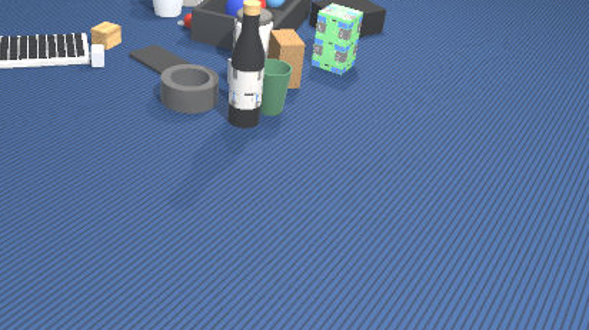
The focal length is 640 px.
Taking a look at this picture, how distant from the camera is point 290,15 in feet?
4.92

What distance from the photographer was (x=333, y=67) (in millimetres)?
1409

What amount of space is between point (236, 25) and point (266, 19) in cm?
6.4

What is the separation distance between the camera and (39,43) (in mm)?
1345

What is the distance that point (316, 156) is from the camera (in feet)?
3.72

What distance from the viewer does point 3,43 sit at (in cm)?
132.7

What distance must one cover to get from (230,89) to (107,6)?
621 mm

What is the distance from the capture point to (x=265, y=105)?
121.8cm

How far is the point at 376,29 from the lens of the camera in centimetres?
161.4

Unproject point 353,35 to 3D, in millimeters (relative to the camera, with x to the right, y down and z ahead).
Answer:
(126, -280, 1386)

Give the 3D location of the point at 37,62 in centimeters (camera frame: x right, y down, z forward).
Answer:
(-52.5, -21.0, 128.8)

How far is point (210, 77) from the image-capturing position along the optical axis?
123.2 centimetres

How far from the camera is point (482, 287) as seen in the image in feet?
2.98

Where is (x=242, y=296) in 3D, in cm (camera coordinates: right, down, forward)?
(-6.9, 17.1, 84.3)

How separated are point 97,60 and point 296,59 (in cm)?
41.1
